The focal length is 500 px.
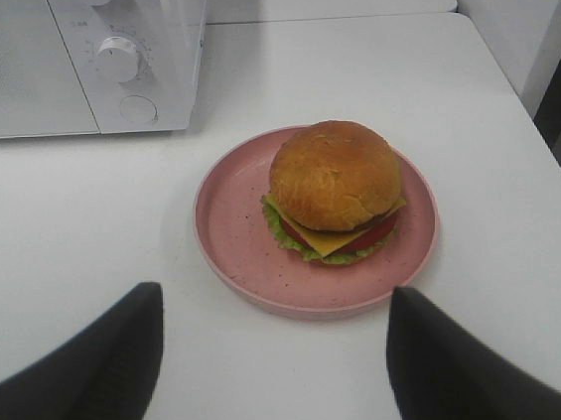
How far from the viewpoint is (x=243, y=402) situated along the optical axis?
0.345 m

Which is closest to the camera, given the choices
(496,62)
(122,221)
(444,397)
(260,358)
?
(444,397)

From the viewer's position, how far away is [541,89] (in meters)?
0.551

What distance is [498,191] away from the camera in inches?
17.83

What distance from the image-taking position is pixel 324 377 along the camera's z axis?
352 mm

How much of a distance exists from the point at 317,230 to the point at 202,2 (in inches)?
16.09

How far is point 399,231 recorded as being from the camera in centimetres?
41.9

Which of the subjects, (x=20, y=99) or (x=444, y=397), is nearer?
(x=444, y=397)

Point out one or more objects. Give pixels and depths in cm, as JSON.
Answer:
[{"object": "burger", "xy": [336, 190], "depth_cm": 34.6}, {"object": "white microwave", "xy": [52, 51], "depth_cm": 42.9}, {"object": "pink speckled plate", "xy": [240, 236], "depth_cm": 42.9}]

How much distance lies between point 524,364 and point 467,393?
0.011 meters

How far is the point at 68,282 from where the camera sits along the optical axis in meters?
0.417

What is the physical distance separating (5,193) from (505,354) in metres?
0.506

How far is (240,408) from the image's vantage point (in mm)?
343

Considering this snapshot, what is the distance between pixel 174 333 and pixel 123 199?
153mm

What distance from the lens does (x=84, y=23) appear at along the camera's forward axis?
1.350ft

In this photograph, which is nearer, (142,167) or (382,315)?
(382,315)

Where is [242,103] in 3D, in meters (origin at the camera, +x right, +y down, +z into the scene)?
(-0.042, -0.119, 0.553)

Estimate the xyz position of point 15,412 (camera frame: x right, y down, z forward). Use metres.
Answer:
(-0.037, 0.028, 0.071)
